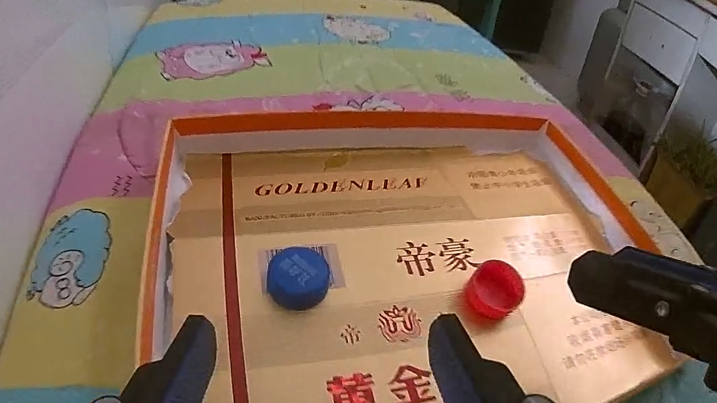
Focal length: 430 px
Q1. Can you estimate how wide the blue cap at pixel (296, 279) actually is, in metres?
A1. Looks like 0.030 meters.

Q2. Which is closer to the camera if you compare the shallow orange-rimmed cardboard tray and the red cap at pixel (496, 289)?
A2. Should be the shallow orange-rimmed cardboard tray.

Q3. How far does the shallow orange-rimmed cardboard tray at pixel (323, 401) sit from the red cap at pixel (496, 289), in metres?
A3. roughly 0.109 meters

